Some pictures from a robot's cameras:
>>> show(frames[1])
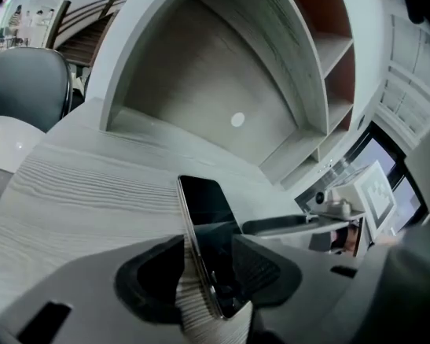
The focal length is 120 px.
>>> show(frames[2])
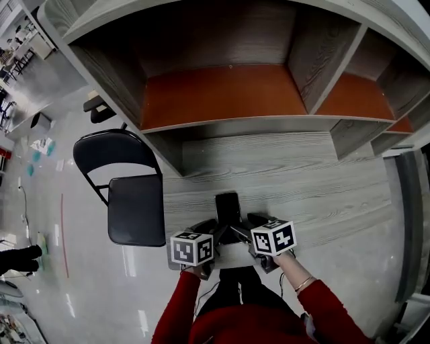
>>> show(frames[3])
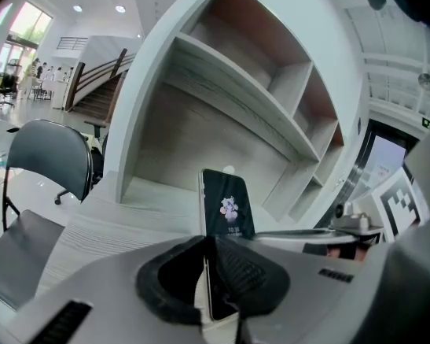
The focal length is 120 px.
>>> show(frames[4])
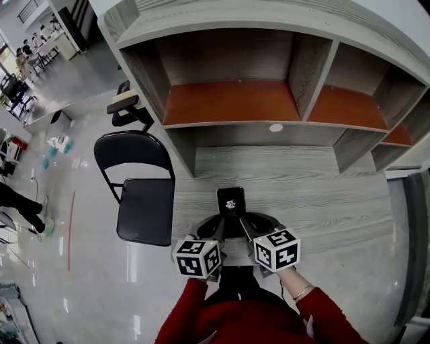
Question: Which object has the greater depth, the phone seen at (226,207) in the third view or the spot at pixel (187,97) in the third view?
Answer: the spot at pixel (187,97) in the third view

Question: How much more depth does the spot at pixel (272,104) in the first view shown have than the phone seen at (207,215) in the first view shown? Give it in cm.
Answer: about 21.9 centimeters

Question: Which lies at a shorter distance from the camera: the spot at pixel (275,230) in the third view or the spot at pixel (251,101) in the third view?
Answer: the spot at pixel (251,101) in the third view

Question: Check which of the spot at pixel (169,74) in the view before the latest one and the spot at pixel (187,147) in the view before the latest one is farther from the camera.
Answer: the spot at pixel (187,147) in the view before the latest one

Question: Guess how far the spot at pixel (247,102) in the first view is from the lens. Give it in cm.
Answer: about 33.0 centimeters

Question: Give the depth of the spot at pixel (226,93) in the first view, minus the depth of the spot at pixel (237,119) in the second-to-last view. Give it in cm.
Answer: -5.2 centimeters

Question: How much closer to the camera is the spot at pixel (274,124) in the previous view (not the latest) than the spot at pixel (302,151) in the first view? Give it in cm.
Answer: 9.9 centimeters

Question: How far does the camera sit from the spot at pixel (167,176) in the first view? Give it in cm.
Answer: about 15.5 centimeters

